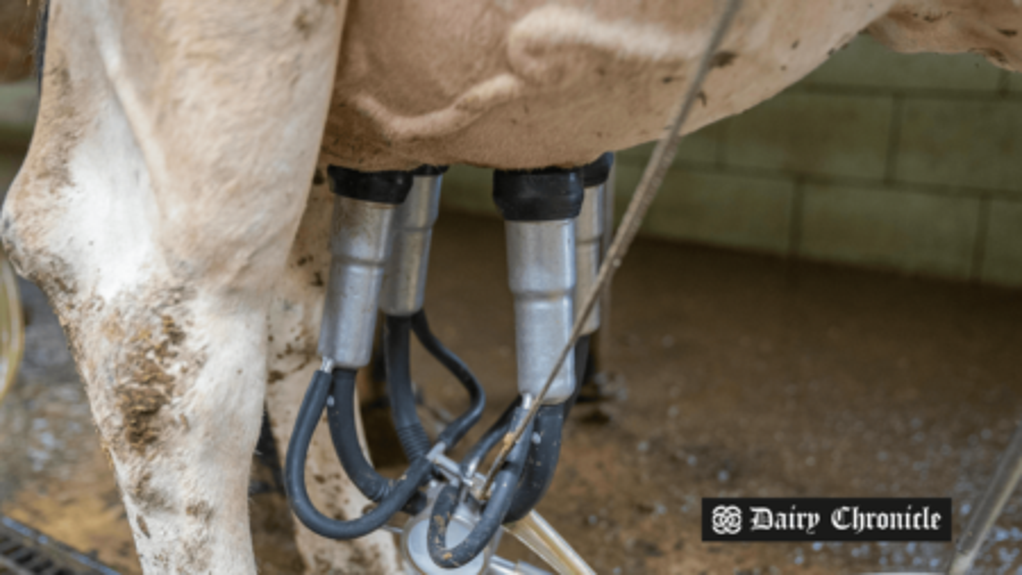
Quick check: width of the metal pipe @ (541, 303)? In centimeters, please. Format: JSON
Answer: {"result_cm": 4.5}
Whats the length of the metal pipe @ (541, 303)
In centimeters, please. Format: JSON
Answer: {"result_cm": 14.5}
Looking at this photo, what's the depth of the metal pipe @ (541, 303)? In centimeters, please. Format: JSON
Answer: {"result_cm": 86.9}
